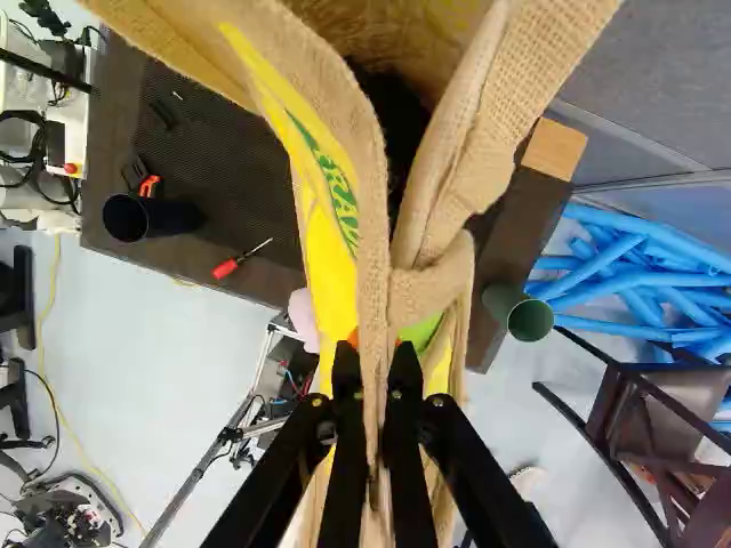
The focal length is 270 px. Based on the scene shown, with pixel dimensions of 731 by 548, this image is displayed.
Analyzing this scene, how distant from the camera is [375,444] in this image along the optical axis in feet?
0.363

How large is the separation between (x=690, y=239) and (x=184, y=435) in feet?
8.241

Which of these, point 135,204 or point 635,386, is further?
point 635,386

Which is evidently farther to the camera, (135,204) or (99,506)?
(99,506)

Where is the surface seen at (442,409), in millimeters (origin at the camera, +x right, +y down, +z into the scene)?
(30, 55, 123)

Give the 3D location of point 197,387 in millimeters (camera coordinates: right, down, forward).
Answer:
(-948, 538, 1445)

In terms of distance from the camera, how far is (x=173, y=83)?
565 millimetres

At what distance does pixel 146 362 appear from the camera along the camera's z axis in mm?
1416

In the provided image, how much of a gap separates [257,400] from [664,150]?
121.5 cm

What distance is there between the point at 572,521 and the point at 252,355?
2.109 m

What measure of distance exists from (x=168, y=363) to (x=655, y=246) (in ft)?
7.414

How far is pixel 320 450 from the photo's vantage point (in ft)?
0.412

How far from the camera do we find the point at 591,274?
1.094 metres

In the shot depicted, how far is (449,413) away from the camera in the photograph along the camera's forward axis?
0.392 ft

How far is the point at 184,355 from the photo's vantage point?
1.402m

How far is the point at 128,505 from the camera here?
166.6 centimetres

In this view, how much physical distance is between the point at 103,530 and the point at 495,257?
2717mm

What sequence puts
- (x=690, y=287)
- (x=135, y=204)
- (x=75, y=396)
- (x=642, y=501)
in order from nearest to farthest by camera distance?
(x=135, y=204) < (x=642, y=501) < (x=690, y=287) < (x=75, y=396)

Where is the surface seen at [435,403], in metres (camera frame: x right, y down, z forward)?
(0.028, 0.054, 0.127)

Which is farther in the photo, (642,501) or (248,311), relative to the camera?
(248,311)

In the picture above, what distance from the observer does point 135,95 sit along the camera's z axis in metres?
0.577

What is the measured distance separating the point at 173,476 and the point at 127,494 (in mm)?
382

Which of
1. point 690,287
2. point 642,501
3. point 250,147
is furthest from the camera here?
point 690,287
